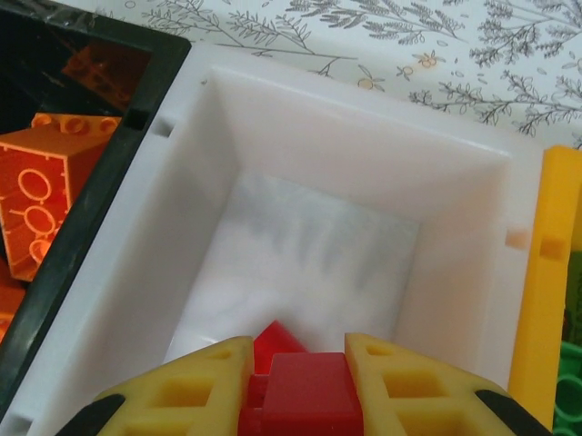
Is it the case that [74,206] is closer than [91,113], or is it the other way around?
[74,206]

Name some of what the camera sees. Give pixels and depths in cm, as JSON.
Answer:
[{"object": "red lego", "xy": [305, 395], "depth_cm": 7.1}, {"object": "open white container", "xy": [364, 163], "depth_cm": 14.4}]

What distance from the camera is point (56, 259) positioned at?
9.9cm

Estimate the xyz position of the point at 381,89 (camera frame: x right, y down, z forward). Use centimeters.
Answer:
(5.1, -7.5, 20.7)

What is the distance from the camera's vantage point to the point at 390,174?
14.5cm

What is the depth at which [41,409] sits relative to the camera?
8.9 cm

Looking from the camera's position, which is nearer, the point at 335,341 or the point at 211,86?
the point at 211,86

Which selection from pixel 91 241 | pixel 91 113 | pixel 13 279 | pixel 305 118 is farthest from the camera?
pixel 91 113

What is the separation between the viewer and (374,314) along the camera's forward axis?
0.169m

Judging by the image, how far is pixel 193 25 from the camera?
0.718ft

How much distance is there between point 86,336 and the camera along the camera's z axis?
0.095 metres

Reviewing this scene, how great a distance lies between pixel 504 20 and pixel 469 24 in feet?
0.075

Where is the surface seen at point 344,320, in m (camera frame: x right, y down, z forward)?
(0.024, 0.049, 0.168)

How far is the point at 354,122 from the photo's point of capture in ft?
0.393

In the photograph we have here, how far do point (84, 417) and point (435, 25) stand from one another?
256 mm

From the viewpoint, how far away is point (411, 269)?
0.174 m

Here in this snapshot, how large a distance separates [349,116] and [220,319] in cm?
10.9
